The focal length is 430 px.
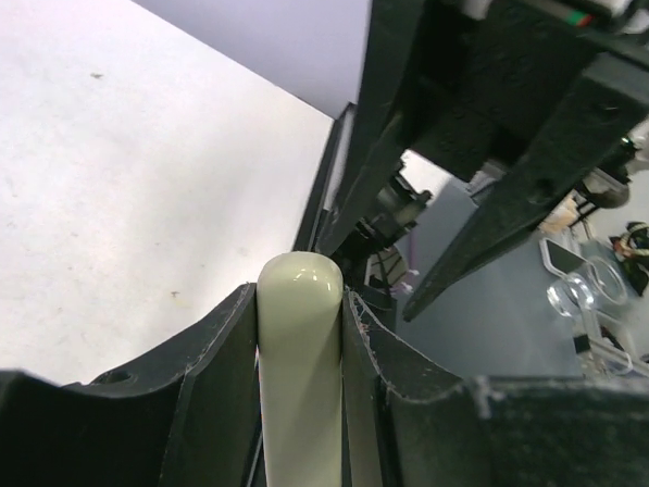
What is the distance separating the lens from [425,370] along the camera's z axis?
7.9 cm

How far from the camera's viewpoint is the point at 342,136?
726 mm

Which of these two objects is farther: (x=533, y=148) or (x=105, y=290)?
(x=105, y=290)

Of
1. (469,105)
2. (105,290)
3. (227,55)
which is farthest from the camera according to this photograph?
(227,55)

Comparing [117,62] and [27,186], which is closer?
[27,186]

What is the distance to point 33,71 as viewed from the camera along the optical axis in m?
0.495

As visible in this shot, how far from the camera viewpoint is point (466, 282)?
69.0 cm

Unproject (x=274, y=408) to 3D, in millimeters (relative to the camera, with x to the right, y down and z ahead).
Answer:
(-17, 57, 146)

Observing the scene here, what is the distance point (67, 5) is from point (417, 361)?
70.4 centimetres

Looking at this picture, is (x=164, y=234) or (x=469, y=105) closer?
(x=469, y=105)

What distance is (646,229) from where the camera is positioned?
235.3 cm

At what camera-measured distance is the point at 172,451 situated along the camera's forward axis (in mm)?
62

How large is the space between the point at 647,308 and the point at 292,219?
8.096ft

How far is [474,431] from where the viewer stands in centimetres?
3.5

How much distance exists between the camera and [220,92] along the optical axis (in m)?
0.633

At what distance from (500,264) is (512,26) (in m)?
0.672

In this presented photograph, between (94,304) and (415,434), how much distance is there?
420 millimetres

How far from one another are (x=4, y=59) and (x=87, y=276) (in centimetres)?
29.4

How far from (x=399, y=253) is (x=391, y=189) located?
0.182m

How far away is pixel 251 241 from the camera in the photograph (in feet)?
1.720

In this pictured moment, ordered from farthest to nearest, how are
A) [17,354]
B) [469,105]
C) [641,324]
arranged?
[641,324] → [17,354] → [469,105]

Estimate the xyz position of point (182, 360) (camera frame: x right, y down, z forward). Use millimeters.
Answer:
(-28, 23, 82)

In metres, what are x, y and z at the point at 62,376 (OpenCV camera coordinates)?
(-0.226, 0.115, 0.357)
